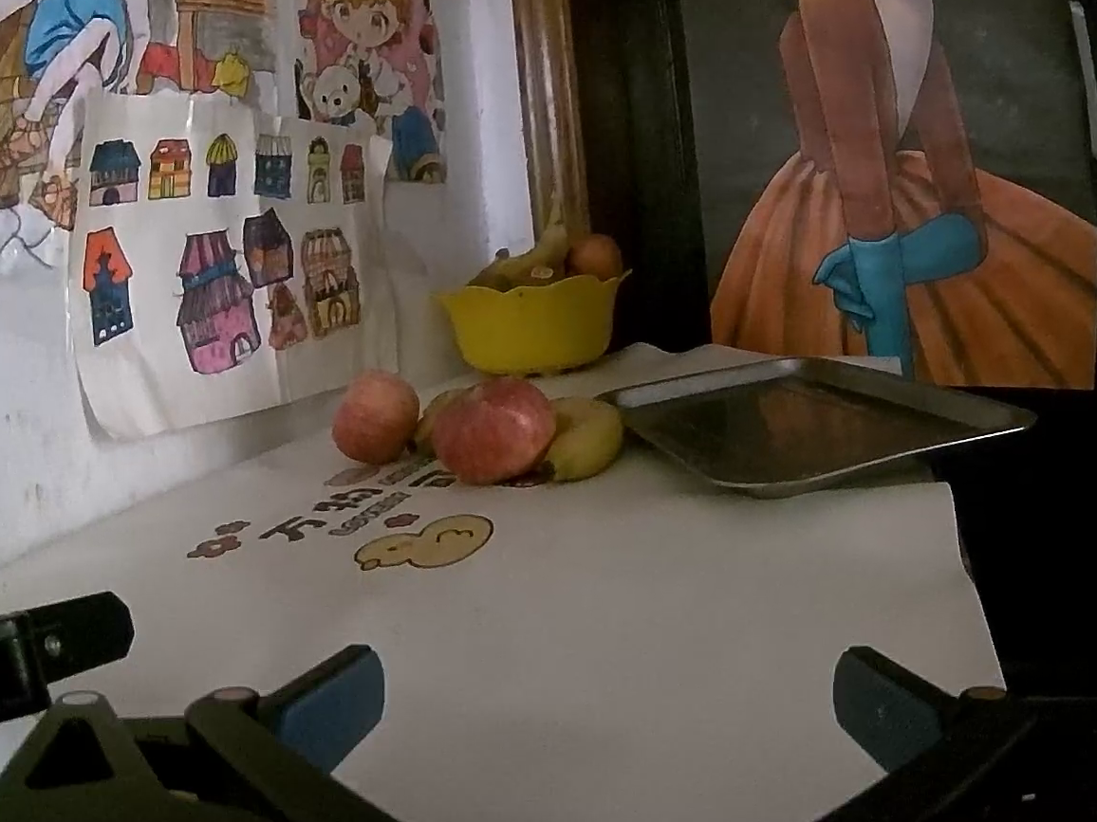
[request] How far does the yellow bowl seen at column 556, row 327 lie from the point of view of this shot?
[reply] Roughly 70.8 cm
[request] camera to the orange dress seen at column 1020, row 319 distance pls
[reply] Roughly 88.2 cm
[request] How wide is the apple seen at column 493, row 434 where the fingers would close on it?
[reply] Roughly 7.4 cm
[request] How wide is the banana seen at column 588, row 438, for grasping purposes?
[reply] Roughly 4.2 cm
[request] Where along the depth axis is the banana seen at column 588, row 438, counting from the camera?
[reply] Roughly 40.6 cm
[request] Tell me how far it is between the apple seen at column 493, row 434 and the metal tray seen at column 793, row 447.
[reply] Roughly 17.3 cm
